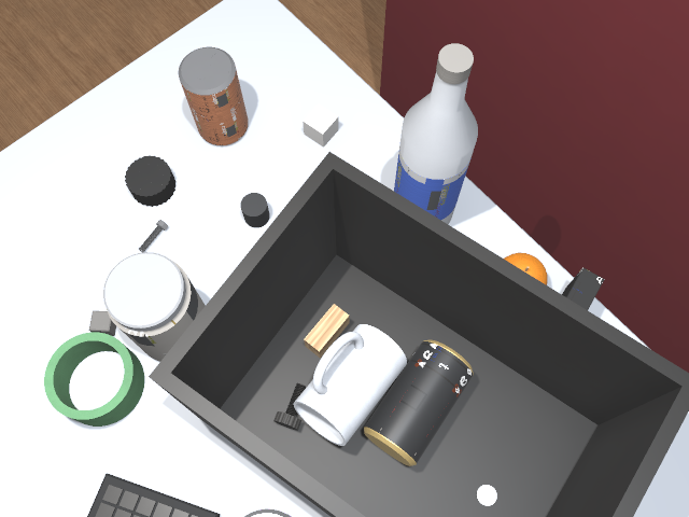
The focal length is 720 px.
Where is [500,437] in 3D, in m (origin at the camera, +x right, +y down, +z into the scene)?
(0.171, 0.197, 0.796)

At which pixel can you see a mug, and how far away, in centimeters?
(350,382), 73.7 centimeters

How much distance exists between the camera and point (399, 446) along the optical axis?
730 millimetres

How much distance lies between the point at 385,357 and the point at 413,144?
0.220 meters

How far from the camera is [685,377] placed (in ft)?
1.971

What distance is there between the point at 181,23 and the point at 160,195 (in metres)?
1.052

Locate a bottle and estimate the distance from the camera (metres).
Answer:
(438,138), 0.694 metres

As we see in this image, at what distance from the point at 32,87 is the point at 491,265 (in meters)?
1.455

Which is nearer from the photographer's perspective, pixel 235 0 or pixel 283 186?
pixel 283 186

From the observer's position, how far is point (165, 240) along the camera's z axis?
34.91 inches

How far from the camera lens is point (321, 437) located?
0.797 metres

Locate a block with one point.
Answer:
[326,331]

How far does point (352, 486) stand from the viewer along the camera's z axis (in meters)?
0.779

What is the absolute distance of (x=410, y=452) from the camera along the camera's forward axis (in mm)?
734

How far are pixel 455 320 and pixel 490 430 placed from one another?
4.97 inches

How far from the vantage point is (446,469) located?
784mm

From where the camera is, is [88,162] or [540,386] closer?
[540,386]

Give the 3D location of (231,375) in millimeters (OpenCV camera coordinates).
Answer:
(-120, 125, 774)

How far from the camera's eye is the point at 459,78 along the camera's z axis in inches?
24.51

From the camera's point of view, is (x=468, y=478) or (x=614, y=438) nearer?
(x=614, y=438)
